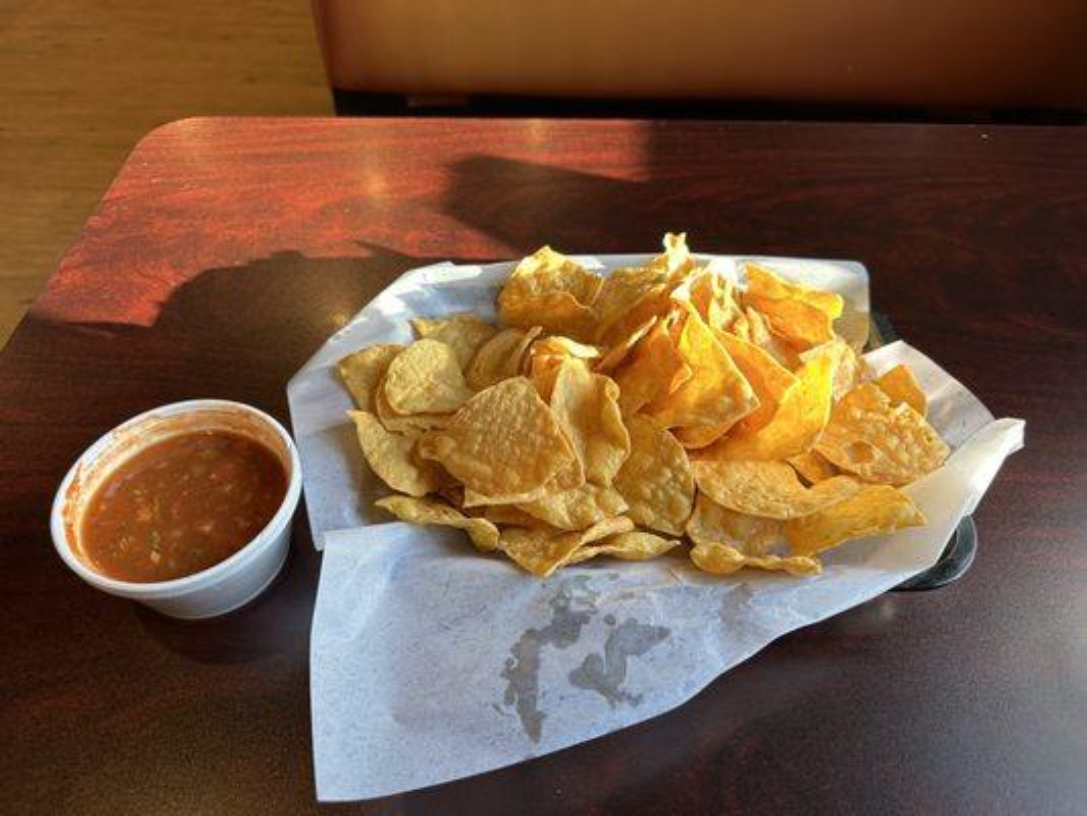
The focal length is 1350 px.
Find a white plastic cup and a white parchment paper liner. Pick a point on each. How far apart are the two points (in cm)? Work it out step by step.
White plastic cup: pixel (215, 578), depth ≈ 49.0 cm
White parchment paper liner: pixel (576, 629), depth ≈ 49.8 cm
Gap across the image ≈ 13.2 cm
Depth gap = 49.8 - 49.0 = 0.8 cm
Total distance = √(gap across the image² + depth gap²) = √(13.2² + 0.8²) = 13.2 cm
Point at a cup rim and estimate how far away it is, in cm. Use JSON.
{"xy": [202, 574], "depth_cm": 48.7}
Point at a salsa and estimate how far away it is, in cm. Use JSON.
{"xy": [182, 506], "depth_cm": 51.4}
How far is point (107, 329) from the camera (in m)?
0.642
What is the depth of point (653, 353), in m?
0.552
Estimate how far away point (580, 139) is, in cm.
76.3
